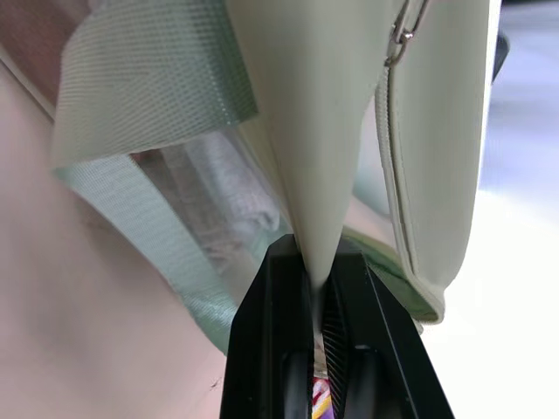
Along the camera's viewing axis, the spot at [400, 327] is 6.3 centimeters out.
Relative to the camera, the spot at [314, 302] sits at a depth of 7.3 centimeters.
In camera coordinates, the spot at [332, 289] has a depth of 6.8 centimeters.
